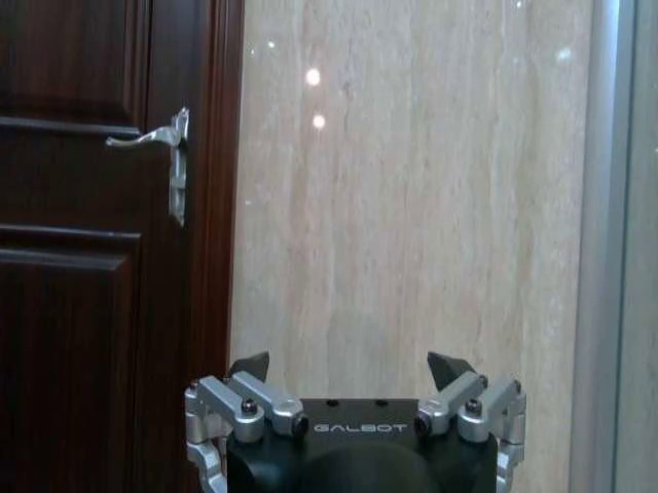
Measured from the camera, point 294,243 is 18.4 inches away.
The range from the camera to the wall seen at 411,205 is 18.6 inches.
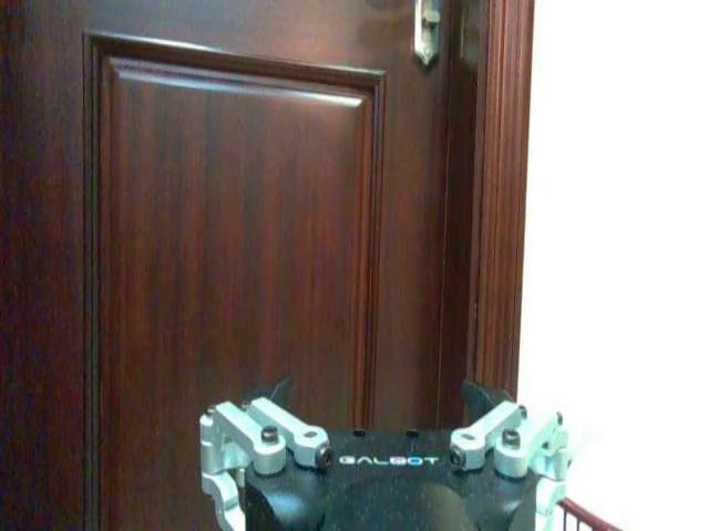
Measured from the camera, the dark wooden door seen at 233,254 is 22.1 inches away.
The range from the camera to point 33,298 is 19.9 inches.
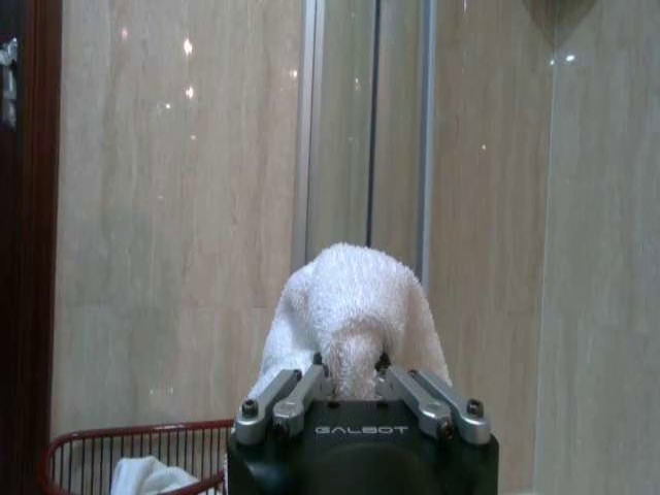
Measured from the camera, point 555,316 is 41.7 inches away.
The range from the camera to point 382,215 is 35.5 inches.
